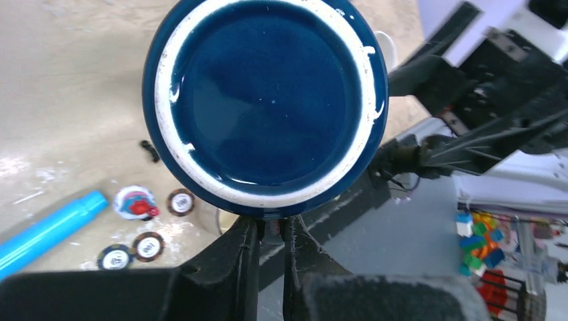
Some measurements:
distance from camera to the spot at pixel column 58, row 80? -> The depth is 32.7 cm.
distance from camera to the spot at pixel column 7, row 145? -> The depth is 30.2 cm.
distance from camera to the spot at pixel column 224, row 25? -> The depth is 8.9 cm.
distance from camera to the spot at pixel column 526, row 101? -> The depth is 24.4 cm.
distance from camera to the spot at pixel column 258, row 140? -> The depth is 9.7 cm.
